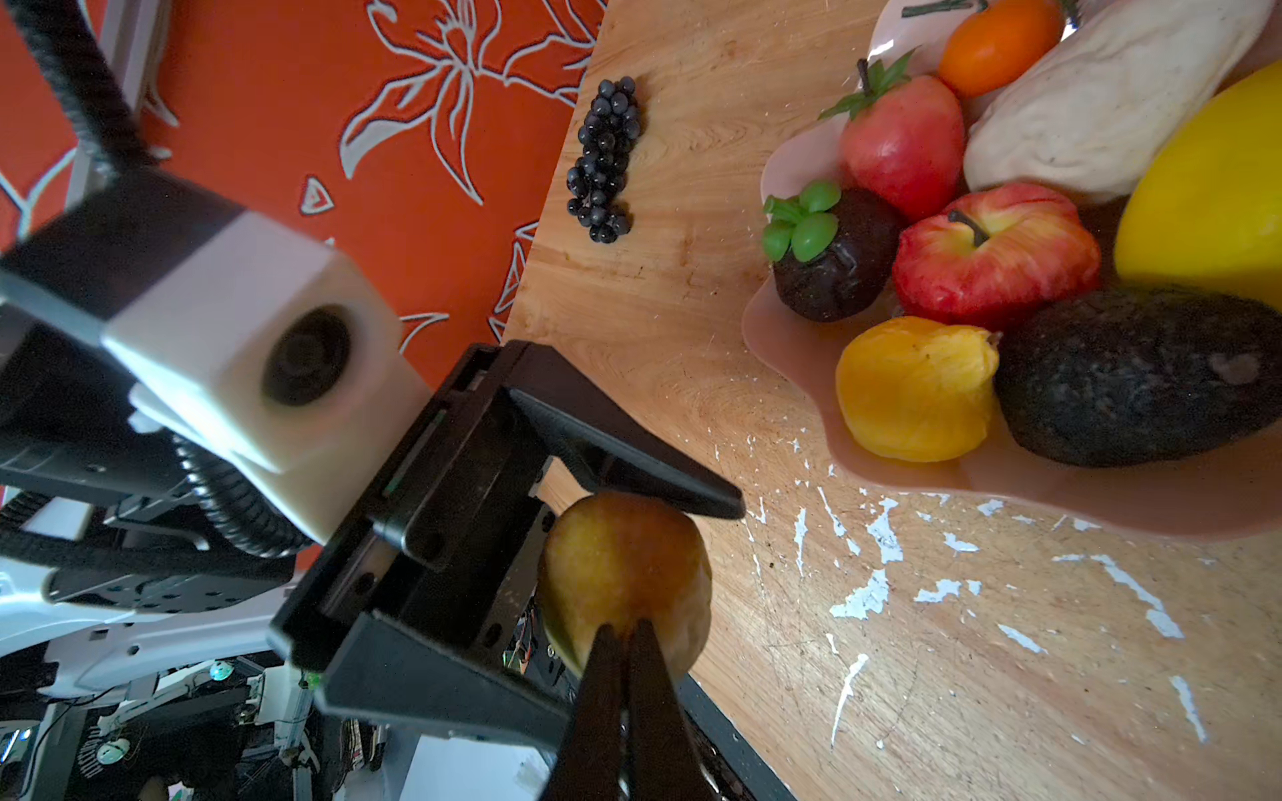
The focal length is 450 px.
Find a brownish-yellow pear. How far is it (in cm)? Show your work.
Position in the image: (625, 563)
Edges: (537, 579), (712, 592)
Apparent size = √((712 − 537)² + (592 − 579)²) = 175 px
Real size ≈ 4.7 cm
Distance = focal length × real size / apparent size = 450 × 4.7 / 175 = 12.1 cm
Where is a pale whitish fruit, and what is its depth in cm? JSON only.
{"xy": [1108, 97], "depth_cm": 16.1}
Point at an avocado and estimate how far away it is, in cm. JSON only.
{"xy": [1139, 374], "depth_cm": 12.1}
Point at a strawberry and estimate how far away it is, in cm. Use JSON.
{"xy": [903, 138], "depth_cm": 20.7}
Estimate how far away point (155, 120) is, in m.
0.45
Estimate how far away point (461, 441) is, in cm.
13.5
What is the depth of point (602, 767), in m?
0.06
